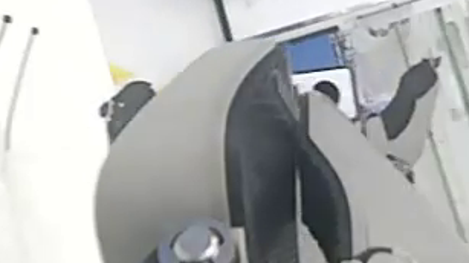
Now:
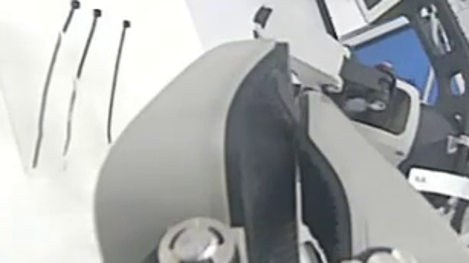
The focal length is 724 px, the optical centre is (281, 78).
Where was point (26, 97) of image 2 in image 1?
out of view
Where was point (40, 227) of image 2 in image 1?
out of view
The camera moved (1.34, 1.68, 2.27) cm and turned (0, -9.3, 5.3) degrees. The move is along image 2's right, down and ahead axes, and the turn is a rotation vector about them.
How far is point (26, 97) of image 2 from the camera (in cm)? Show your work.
In image 1: out of view, so can't triangulate
Estimated depth: about 43.7 cm
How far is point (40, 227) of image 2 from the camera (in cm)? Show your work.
In image 1: out of view, so can't triangulate
Estimated depth: about 40.6 cm
